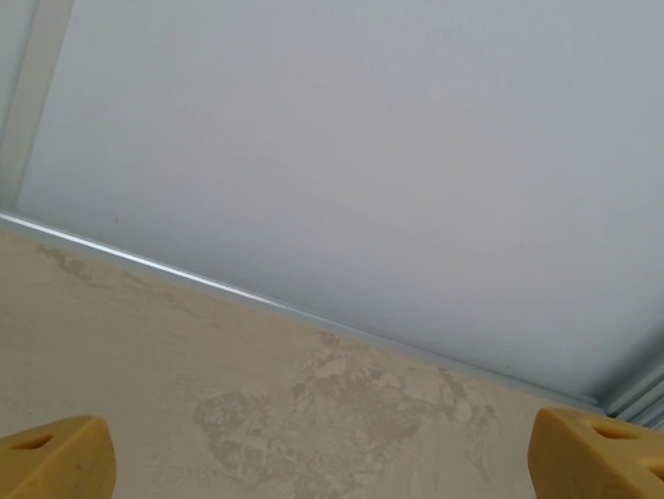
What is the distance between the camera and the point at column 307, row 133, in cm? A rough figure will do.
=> 55 centimeters from the camera.
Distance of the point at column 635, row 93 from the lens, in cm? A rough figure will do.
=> About 58 centimeters.
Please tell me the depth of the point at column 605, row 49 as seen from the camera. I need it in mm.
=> The depth is 544 millimeters.
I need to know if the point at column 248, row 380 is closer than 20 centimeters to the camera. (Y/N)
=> N
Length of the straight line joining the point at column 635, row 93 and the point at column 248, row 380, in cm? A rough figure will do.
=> 52 centimeters or so.
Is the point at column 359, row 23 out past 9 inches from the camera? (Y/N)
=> Y
